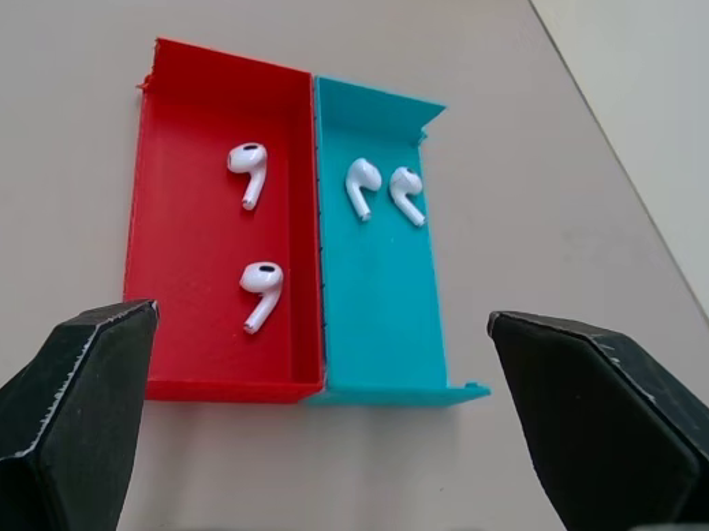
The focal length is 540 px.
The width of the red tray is 7.9 centimetres.
